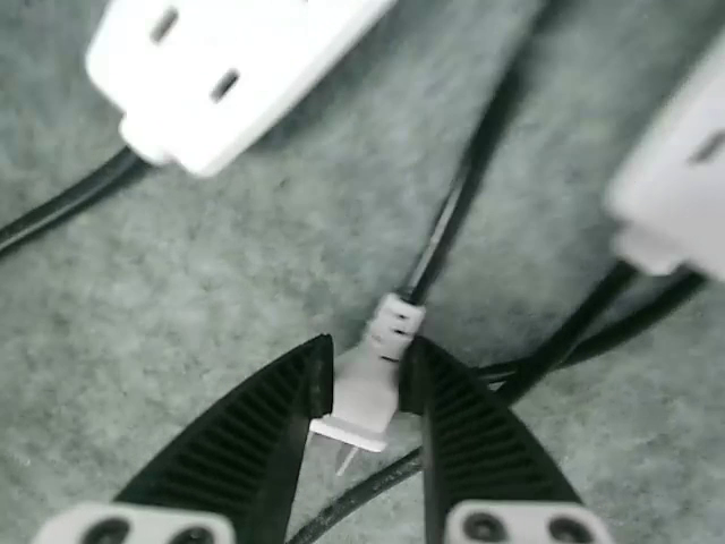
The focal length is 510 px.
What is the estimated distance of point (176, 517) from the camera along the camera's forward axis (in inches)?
2.85

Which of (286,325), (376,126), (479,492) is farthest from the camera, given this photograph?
(286,325)

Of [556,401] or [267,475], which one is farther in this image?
[556,401]

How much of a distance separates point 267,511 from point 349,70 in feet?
0.276

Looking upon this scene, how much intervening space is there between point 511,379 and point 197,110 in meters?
0.100

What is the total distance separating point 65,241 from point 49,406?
0.170ft

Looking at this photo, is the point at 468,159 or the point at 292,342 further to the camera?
the point at 292,342

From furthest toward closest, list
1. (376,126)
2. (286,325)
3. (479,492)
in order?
1. (286,325)
2. (376,126)
3. (479,492)

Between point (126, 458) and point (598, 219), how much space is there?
0.472 feet

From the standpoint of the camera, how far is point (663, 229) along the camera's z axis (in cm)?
9.8

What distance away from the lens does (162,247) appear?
0.122 meters

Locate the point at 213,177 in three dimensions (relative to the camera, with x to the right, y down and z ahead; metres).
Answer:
(-0.032, -0.020, 0.115)

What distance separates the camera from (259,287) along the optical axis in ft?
0.415

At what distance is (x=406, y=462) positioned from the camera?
0.491ft

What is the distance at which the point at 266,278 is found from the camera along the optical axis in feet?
0.412

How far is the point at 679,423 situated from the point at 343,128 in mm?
124

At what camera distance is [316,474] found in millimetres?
153

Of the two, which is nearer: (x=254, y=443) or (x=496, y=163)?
(x=254, y=443)

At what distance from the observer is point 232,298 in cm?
12.8

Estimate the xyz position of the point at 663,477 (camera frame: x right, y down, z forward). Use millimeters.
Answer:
(92, 63, 155)

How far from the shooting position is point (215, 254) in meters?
0.123

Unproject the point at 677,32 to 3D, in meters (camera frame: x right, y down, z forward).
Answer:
(0.064, -0.047, 0.102)
